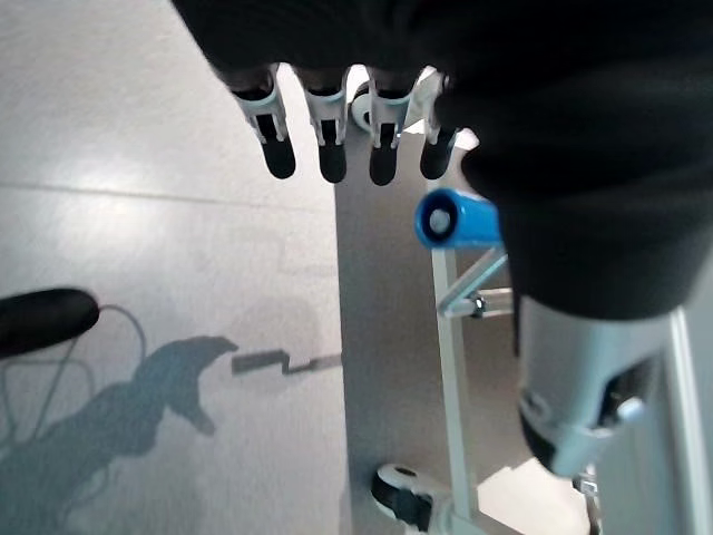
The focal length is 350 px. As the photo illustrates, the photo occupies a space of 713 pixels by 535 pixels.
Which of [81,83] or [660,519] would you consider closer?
[660,519]

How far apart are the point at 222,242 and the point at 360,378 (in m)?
0.354

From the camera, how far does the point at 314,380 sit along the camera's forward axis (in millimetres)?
629

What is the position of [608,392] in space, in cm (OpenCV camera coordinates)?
(4.9, 2.1, 7.0)

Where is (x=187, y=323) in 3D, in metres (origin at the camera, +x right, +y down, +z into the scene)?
(-0.264, 0.055, 0.525)

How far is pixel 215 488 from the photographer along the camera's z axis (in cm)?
51.6

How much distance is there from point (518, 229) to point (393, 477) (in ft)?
2.111

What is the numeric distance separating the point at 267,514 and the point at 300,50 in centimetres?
64.4

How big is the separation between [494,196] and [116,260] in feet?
1.843

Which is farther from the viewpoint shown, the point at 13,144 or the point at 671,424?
the point at 13,144

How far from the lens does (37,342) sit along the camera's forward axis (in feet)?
1.367

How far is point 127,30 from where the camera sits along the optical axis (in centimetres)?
53.0

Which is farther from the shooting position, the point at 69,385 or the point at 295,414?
the point at 295,414

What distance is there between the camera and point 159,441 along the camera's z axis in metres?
0.485

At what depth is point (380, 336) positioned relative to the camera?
2.377 ft

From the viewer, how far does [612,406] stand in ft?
0.236

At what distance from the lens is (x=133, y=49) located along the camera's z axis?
0.532 metres

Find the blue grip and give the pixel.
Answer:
[456,216]
